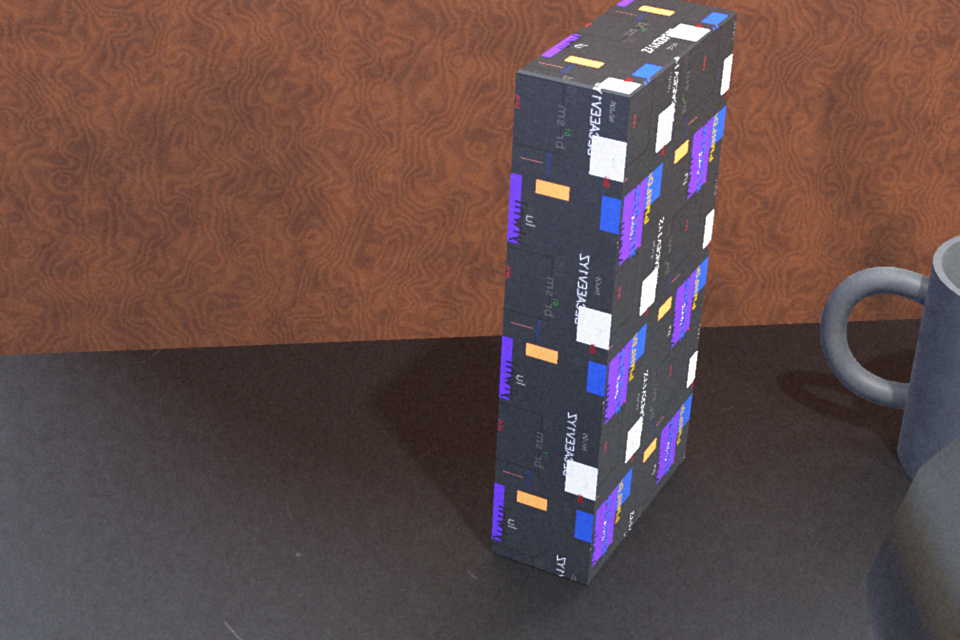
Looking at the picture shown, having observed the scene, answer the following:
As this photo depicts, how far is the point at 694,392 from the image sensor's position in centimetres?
67.5

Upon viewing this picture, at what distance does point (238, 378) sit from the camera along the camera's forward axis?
671mm

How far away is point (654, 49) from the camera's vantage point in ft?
1.677

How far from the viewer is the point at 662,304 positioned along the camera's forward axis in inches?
21.89

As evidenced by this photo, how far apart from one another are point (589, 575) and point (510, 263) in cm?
11.4

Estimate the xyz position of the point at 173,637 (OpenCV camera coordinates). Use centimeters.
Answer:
(-9.7, 10.1, 53.1)

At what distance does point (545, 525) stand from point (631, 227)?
11.2 cm

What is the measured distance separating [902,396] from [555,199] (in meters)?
0.202

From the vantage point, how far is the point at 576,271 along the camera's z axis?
511mm

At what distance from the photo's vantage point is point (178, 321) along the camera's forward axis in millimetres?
792

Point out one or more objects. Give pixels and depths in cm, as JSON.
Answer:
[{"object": "mug", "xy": [932, 358], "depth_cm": 60.4}]

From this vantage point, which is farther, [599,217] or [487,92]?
[487,92]

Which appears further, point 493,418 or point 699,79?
point 493,418

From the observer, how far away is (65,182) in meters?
0.749

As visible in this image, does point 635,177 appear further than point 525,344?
No

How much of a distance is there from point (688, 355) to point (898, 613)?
0.349 meters

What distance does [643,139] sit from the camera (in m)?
0.497

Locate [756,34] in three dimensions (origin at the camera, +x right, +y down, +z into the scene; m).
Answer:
(0.126, -0.130, 0.764)
